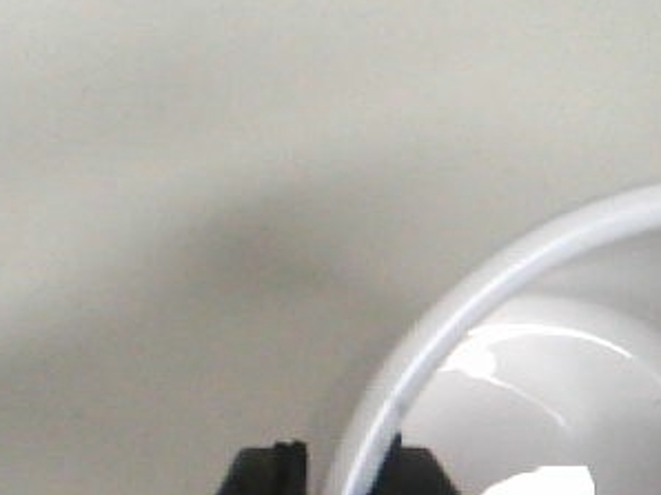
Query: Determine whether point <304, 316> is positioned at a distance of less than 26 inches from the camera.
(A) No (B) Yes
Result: B
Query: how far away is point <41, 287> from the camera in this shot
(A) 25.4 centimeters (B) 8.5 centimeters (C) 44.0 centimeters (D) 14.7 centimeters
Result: A
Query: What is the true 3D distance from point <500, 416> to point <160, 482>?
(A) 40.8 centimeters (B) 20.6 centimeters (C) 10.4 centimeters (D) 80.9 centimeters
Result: C
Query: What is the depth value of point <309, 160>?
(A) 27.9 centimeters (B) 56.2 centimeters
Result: A
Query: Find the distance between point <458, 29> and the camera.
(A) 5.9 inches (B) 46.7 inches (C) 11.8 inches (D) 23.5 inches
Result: C
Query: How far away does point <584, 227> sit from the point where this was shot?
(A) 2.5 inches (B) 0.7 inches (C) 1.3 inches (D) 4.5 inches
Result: D
